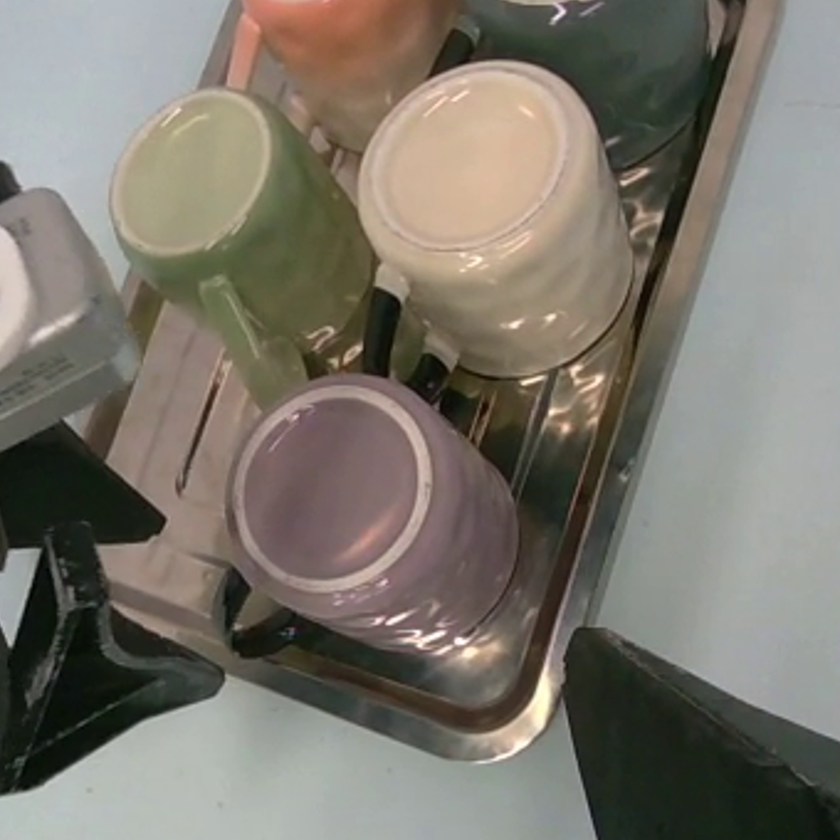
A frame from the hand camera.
(1) Compute the distance along the gripper's forward axis from the finger tips to the handle at (268, 361). I need it in millimetres. Roughly is fine. Tell me briefly.
Solution: 210 millimeters forward.
(2) How much approach distance remains between the fingertips and the tray at (564, 431), in millimetres? Roughly is fine. Tell me briefly.
Solution: The tray at (564, 431) is 185 millimeters ahead.
(3) How far away from the fingertips is the pink mug at (357, 11), in millimetres? Roughly is fine. Tell me briefly.
Solution: roughly 301 millimeters
(4) does the gripper need to shift right to line up with the tray at (564, 431)
Write 1 for yes and 0 for no.
Solution: 1
(5) What's the lateral misalignment of the handle at (268, 361) relative to the jaws, in millimetres? Roughly is fine. Tell me briefly.
Solution: 8 millimeters left, more or less.
